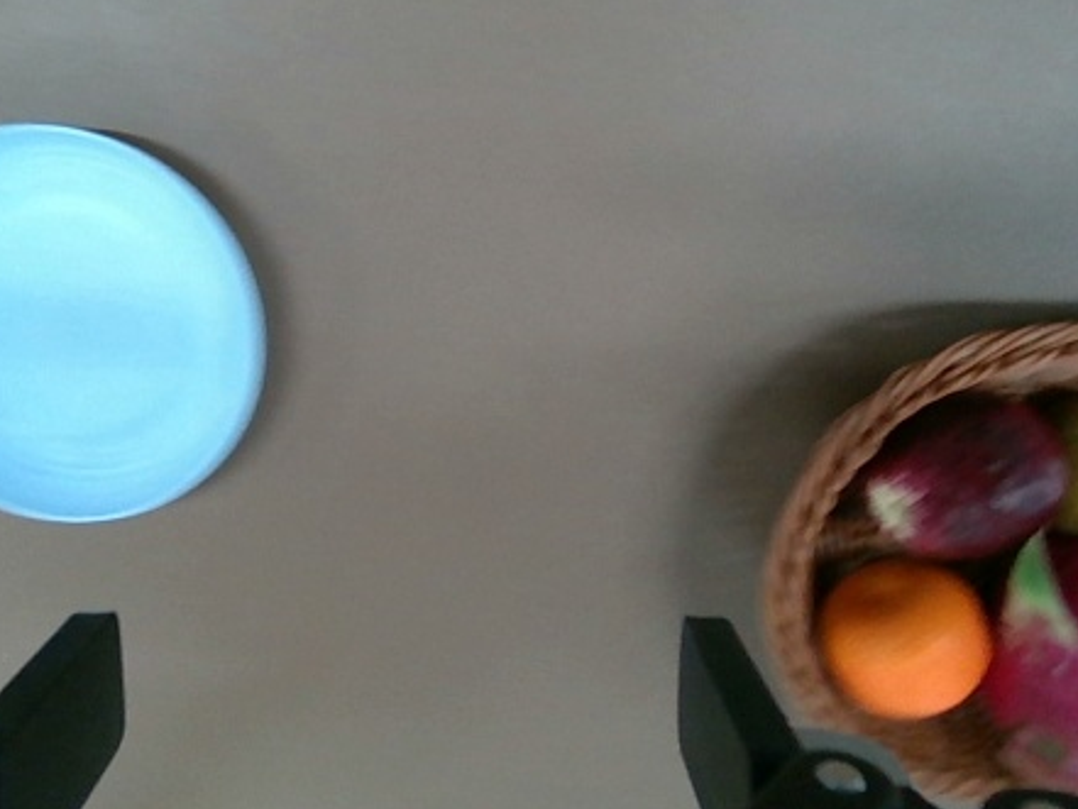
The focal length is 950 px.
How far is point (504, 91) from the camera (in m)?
0.44
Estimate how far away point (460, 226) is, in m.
0.46
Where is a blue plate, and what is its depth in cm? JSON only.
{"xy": [57, 321], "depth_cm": 47.0}
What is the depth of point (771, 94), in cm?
44.1
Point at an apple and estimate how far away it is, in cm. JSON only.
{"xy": [969, 472], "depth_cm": 40.1}
